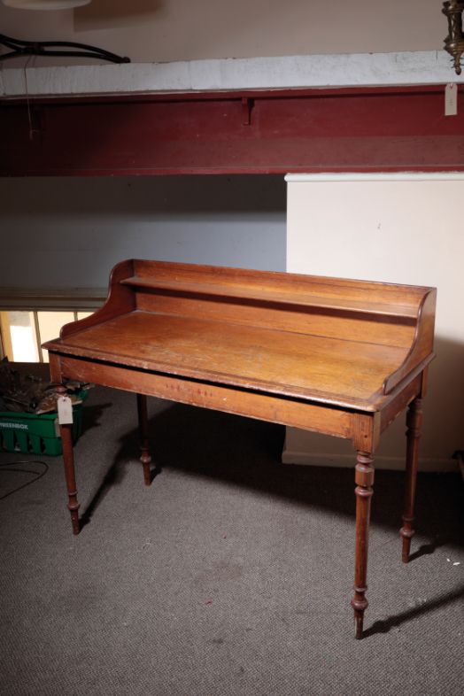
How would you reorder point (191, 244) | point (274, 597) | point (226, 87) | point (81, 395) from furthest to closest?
1. point (191, 244)
2. point (81, 395)
3. point (226, 87)
4. point (274, 597)

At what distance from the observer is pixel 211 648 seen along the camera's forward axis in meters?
2.41

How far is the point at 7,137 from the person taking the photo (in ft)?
12.1

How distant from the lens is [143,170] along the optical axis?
11.7ft

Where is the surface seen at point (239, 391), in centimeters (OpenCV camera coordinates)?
(3, 15, 234)

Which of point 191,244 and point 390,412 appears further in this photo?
point 191,244

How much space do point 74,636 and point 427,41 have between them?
3.10 meters

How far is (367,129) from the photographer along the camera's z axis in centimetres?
324

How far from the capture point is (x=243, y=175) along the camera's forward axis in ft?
15.4

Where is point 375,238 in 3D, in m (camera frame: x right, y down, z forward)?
(0.70, -0.53, 3.30)

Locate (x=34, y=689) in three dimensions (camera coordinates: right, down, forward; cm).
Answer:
(-66, 113, 226)

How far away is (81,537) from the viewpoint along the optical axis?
3082 mm

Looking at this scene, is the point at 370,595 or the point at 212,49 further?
the point at 212,49

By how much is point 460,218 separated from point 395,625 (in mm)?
1825

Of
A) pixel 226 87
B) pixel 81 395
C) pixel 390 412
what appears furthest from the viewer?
pixel 81 395

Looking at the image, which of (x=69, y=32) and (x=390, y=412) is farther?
(x=69, y=32)

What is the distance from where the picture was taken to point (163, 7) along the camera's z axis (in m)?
3.66

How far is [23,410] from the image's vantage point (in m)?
3.85

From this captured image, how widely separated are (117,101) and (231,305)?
1314 millimetres

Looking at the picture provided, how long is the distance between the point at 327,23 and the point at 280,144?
69 centimetres

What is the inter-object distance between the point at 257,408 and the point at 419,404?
2.28 ft

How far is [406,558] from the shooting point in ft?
9.37

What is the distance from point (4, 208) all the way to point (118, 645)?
3.60 metres
